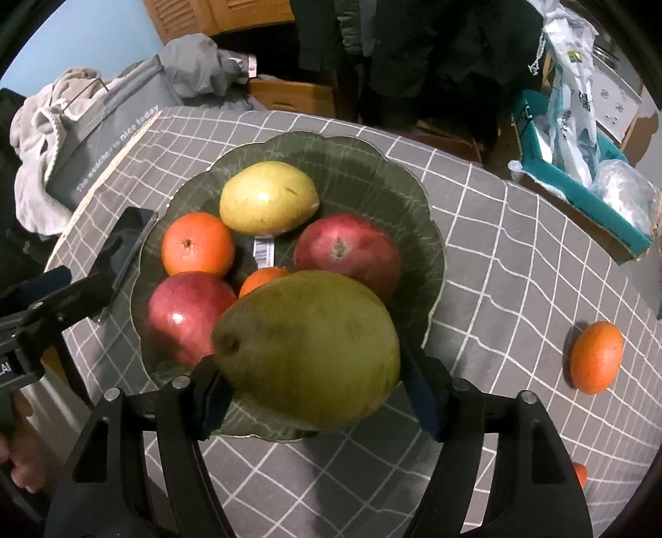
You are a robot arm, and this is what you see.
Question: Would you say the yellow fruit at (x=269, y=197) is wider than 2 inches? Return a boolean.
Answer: true

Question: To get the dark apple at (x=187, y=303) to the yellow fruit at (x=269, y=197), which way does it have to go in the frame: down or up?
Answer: up

